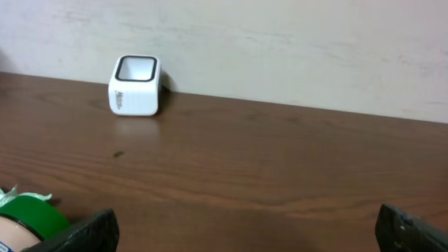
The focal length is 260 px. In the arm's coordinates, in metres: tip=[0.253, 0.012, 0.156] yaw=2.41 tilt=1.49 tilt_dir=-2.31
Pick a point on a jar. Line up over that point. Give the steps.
Jar: pixel (28, 220)
Spot straight below the gripper: below the image
Offset right in the image ≈ -0.168 m
Offset up in the image ≈ 0.079 m
Image right, in the arm's axes = (cos(yaw), sin(yaw)) = (cos(2.41), sin(2.41)) = (-0.744, 0.668)
Image up, in the arm's axes = (-sin(yaw), cos(yaw)) = (-0.668, -0.744)
Move = offset right · image right + offset up · image up = -0.168 · (-0.744, 0.668) + 0.079 · (-0.668, -0.744) = (0.072, -0.171) m
New position = tip + move = (0.253, 0.012) + (0.072, -0.171) = (0.325, -0.159) m
Length of the move = √(0.072² + (-0.171)²) = 0.186 m
Already lined up (within 0.02 m)? 0.186 ≥ 0.02, so no
